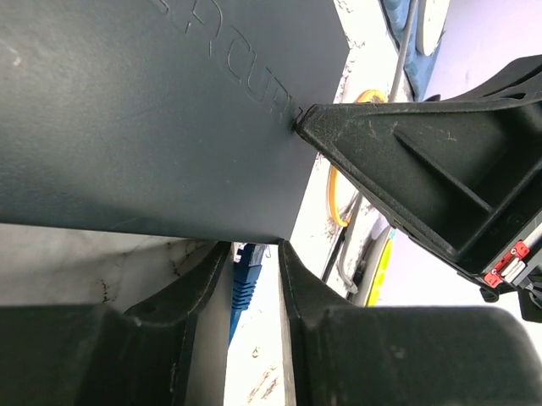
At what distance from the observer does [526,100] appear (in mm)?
121

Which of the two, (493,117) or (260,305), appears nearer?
(493,117)

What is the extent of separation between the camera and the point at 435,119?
0.418ft

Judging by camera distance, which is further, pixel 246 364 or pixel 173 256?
pixel 246 364

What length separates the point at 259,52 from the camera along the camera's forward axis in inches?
3.72

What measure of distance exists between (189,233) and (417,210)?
0.093 meters

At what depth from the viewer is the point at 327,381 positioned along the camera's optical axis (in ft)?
0.117

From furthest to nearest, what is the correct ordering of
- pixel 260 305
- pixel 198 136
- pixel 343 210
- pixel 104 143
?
pixel 343 210, pixel 260 305, pixel 198 136, pixel 104 143

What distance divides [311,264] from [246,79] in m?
0.217

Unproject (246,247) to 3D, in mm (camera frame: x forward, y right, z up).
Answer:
(147, -12, -18)

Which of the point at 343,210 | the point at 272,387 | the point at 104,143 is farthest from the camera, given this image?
the point at 343,210

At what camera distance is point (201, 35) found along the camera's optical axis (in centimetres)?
7.4

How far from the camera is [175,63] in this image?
0.069m

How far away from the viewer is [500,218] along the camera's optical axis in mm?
128

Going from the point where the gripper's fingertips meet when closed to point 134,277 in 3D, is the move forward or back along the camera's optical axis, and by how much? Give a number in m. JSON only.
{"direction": "back", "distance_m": 0.039}

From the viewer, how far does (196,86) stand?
7.7cm

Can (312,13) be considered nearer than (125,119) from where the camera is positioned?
No

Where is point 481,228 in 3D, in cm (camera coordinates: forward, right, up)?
(12.8, 8.1, -0.8)

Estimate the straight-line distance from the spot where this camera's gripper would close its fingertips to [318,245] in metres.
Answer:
0.152

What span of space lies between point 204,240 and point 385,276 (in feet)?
2.059

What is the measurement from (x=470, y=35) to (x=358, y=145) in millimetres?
628

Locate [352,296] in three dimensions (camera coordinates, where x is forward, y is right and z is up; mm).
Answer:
(512, 123, -138)

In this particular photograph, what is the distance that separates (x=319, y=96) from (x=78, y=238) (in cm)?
10.4

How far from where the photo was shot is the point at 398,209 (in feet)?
0.426

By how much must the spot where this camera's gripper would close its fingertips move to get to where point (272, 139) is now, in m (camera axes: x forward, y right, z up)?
(-0.034, 0.006, 0.042)

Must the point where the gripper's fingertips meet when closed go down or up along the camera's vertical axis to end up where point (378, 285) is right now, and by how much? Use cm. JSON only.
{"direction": "down", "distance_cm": 12.2}

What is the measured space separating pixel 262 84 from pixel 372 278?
43.8cm
